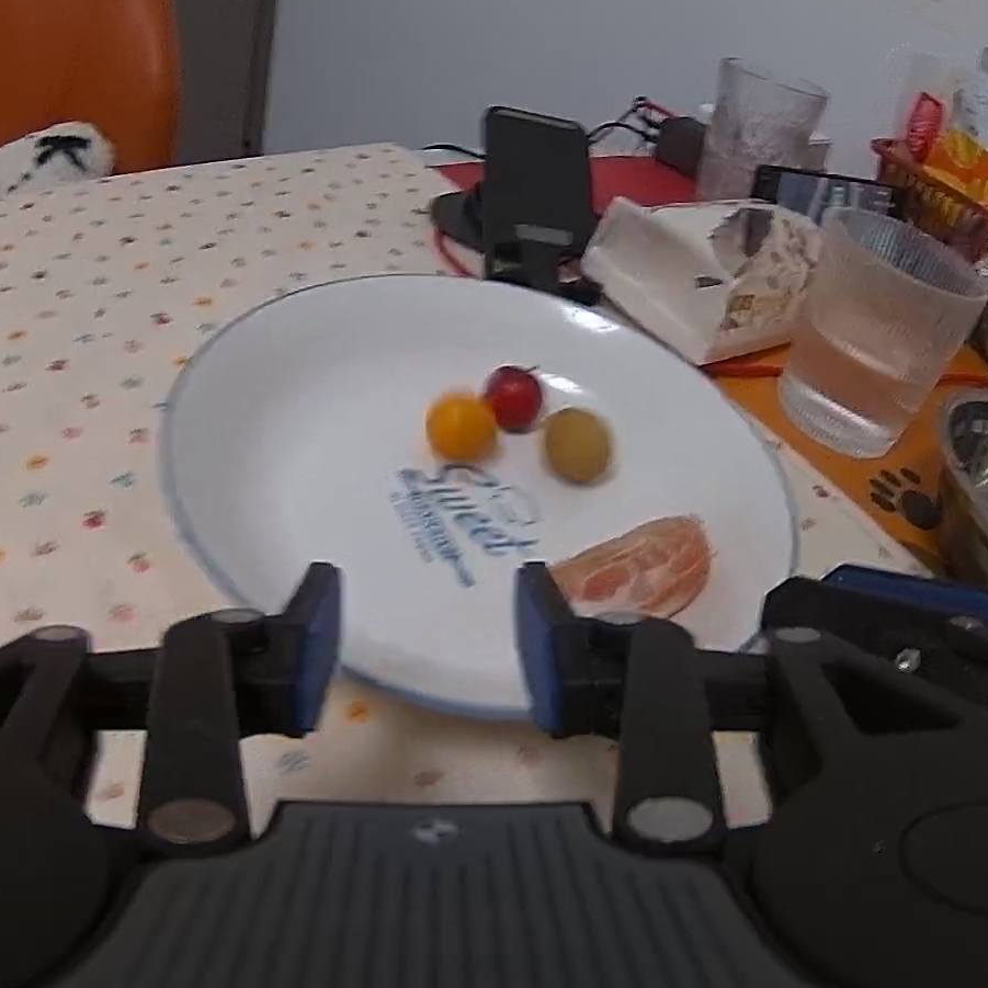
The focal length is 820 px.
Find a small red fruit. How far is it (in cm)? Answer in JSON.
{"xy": [515, 395], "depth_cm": 30.6}
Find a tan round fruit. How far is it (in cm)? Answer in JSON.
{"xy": [577, 440], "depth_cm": 28.6}
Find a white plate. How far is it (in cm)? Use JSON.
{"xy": [296, 454], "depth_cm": 27.9}
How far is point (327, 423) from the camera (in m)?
0.294
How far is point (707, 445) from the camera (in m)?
0.291
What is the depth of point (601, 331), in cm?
32.7
